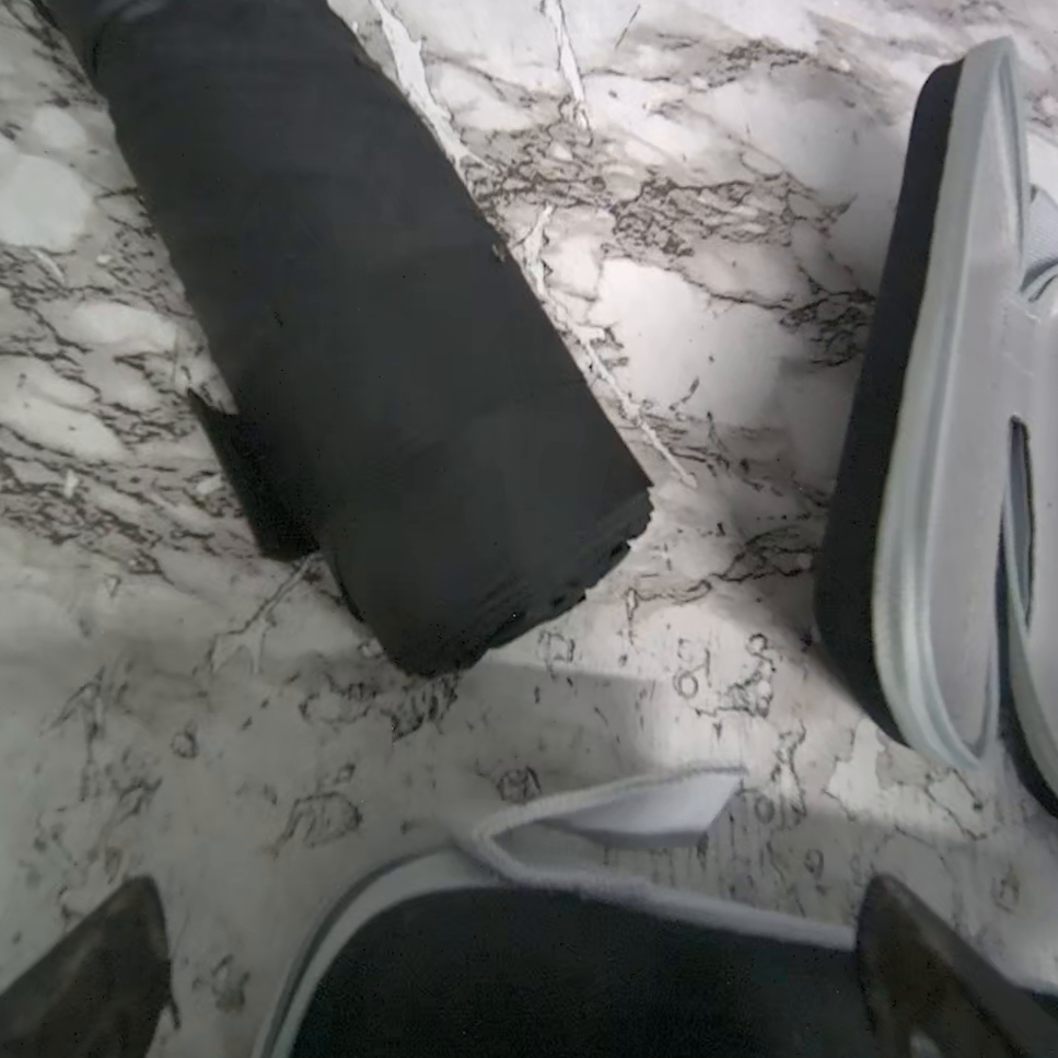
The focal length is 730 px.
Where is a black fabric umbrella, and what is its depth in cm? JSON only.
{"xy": [417, 445], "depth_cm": 12.4}
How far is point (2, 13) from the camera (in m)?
0.157
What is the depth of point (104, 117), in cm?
15.9
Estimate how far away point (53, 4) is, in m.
0.142
